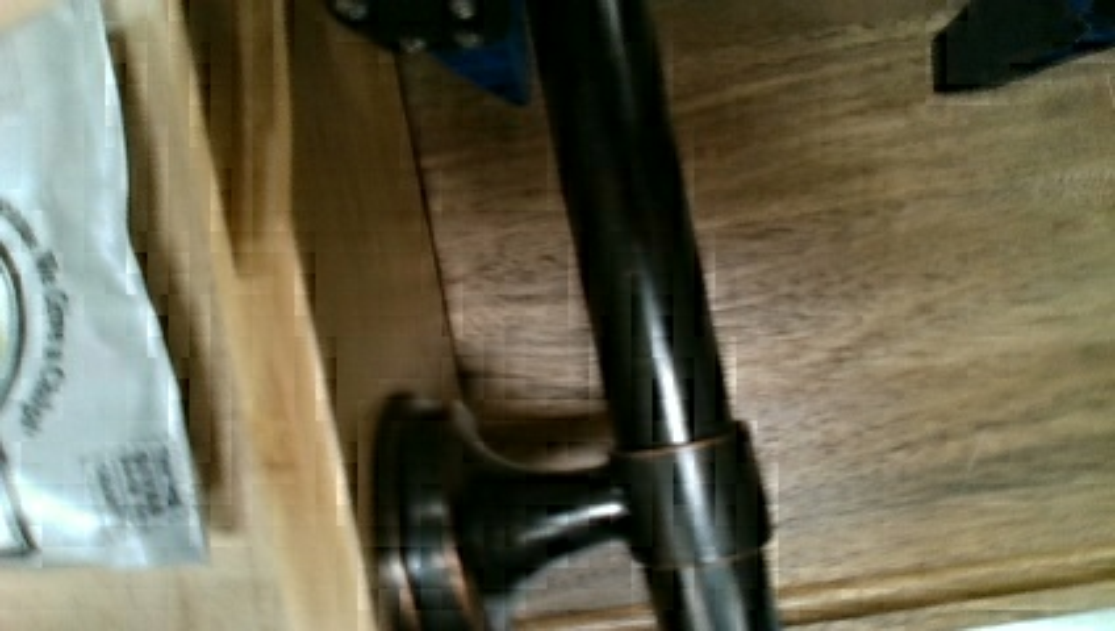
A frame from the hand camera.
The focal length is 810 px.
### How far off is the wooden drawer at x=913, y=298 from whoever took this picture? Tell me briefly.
7.9 in.

